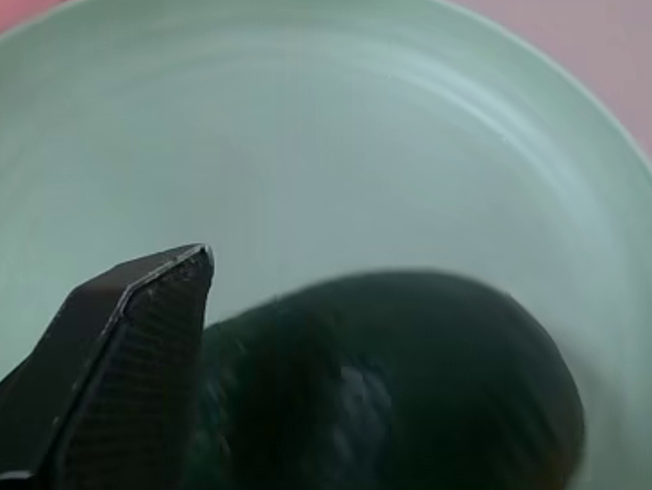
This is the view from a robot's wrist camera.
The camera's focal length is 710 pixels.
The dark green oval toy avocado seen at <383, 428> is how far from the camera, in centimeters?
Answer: Somewhere near 11.1 centimetres.
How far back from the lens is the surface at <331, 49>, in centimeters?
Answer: Close to 22.0 centimetres.
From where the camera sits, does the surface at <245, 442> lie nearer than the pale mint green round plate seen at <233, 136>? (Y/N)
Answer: Y
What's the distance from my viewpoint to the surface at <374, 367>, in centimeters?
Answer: Its depth is about 11.6 centimetres.
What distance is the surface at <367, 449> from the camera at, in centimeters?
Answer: Somewhere near 11.0 centimetres.
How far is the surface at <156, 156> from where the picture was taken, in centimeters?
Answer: I'd say 19.8 centimetres.
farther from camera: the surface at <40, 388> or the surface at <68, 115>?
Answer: Probably the surface at <68, 115>.
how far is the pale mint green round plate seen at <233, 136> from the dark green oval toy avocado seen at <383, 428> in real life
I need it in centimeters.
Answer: roughly 11.7 centimetres
